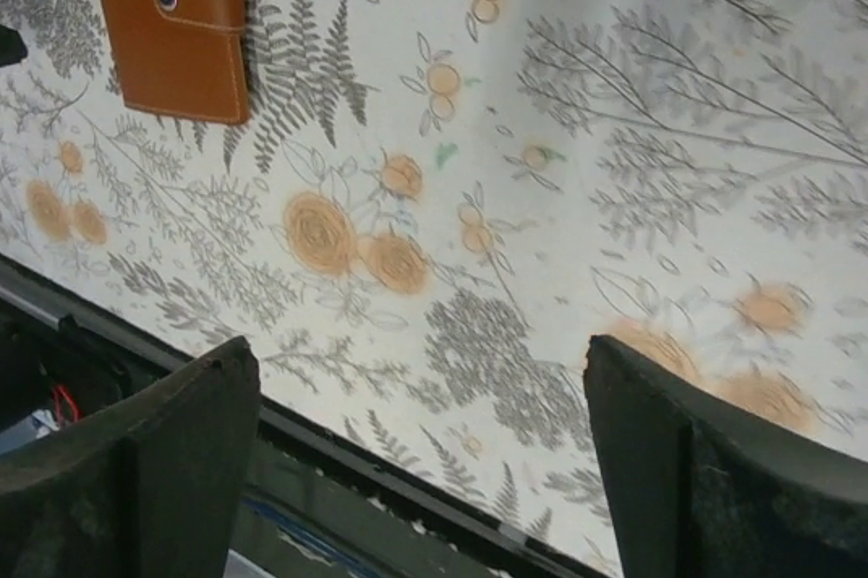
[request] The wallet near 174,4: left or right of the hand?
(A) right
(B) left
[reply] (B)
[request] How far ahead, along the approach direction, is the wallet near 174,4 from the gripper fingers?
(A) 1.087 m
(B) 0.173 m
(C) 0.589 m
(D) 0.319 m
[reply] (B)
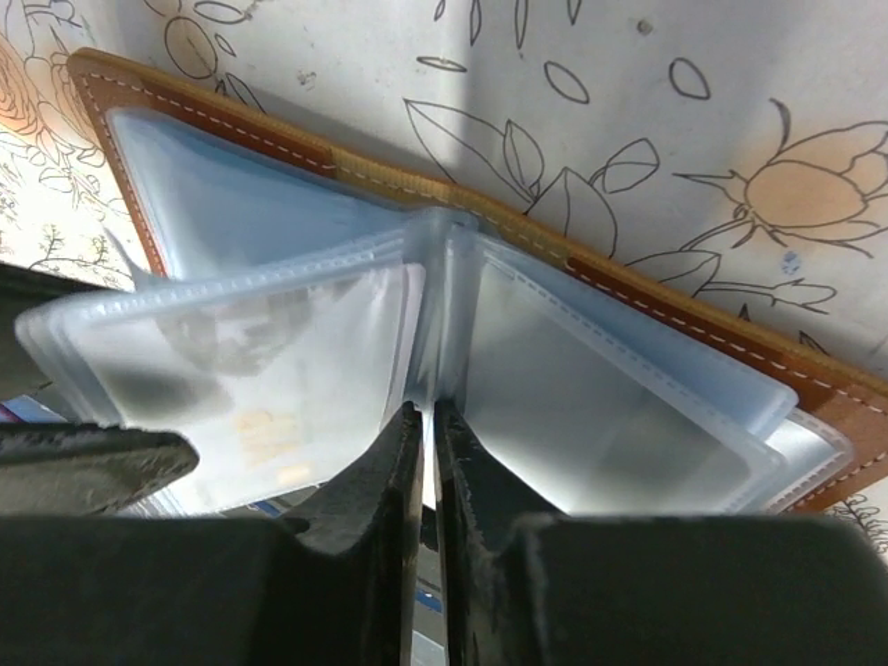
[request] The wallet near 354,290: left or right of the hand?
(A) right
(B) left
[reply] (B)
